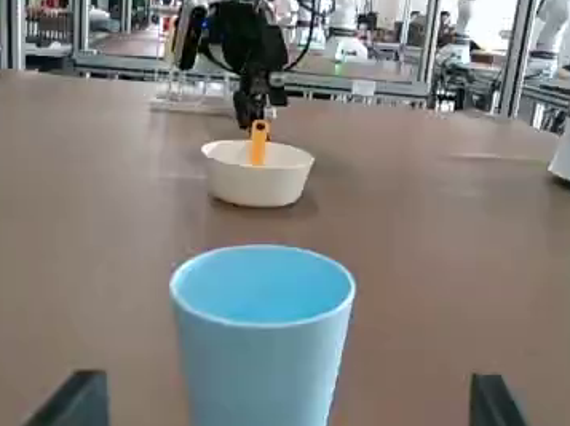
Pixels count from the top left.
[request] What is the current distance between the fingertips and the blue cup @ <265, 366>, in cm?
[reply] Approximately 8.5 centimeters.
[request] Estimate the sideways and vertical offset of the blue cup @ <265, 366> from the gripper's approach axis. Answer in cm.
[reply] Left: 1.6 centimeters / down: 3.1 centimeters.
